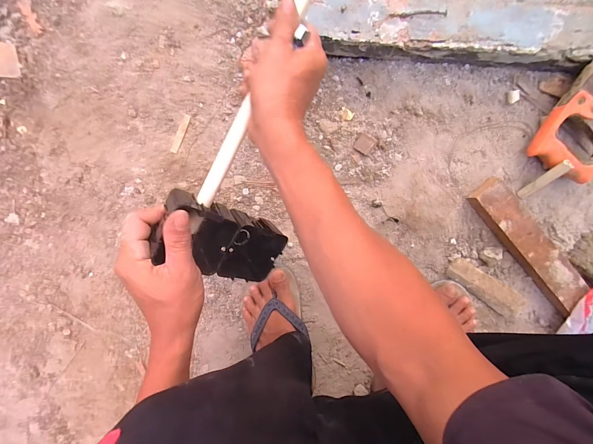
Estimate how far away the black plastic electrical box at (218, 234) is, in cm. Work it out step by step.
Opposite edges: (153, 226), (272, 268)
Physical size ~ 14.2 cm
Apparent size = sqrt((272 - 153)**2 + (268 - 226)**2) = 126 px
Focal length ~ 290 px
Distance from the camera = focal length * physical size / apparent size = 290 * 14.2 / 126 = 32.7 cm
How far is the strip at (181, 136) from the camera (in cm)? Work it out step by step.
Opposite edges: (188, 114), (172, 153)
Physical size ~ 7.9 cm
Apparent size = sqrt((188 - 172)**2 + (153 - 114)**2) = 42 px
Distance from the camera = focal length * physical size / apparent size = 290 * 7.9 / 42 = 54.5 cm
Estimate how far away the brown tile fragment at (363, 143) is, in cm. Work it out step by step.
Opposite edges: (370, 135), (359, 153)
Physical size ~ 3.6 cm
Apparent size = sqrt((370 - 359)**2 + (153 - 135)**2) = 21 px
Distance from the camera = focal length * physical size / apparent size = 290 * 3.6 / 21 = 49.7 cm
